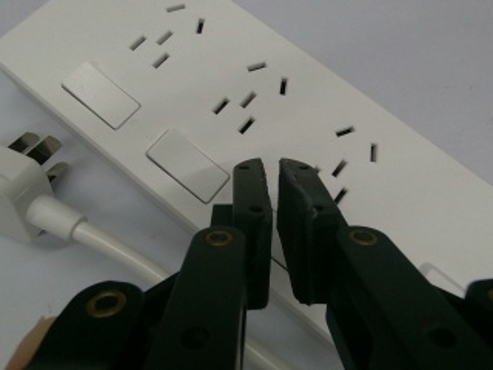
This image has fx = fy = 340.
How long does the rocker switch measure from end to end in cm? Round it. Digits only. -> 3
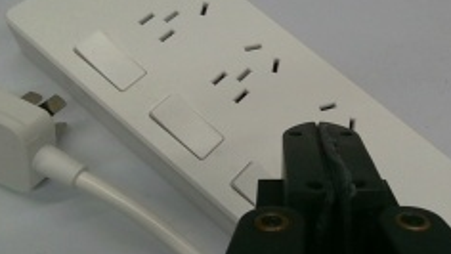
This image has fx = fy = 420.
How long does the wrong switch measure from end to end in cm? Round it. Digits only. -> 3
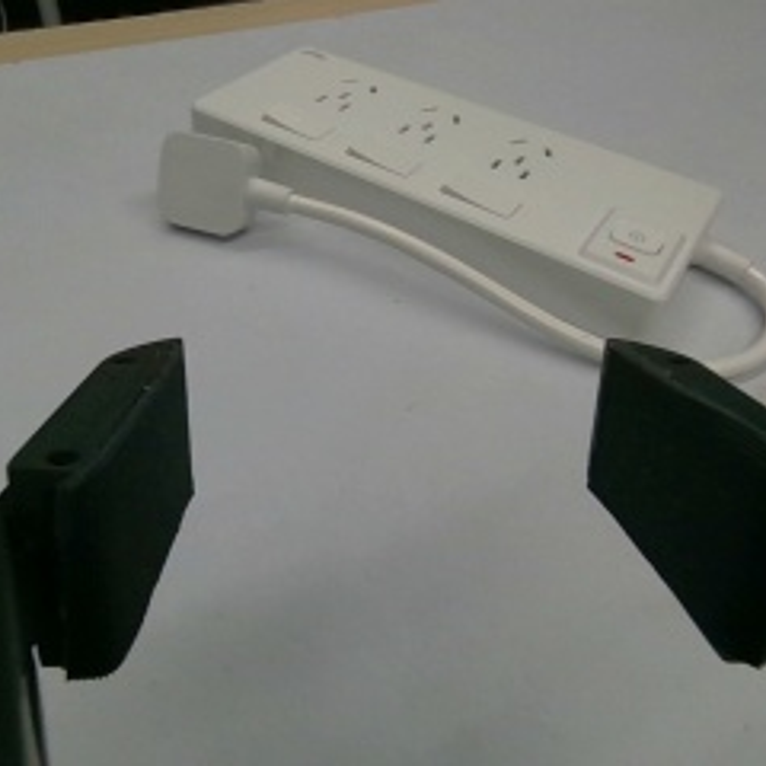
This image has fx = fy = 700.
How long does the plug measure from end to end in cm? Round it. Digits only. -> 5
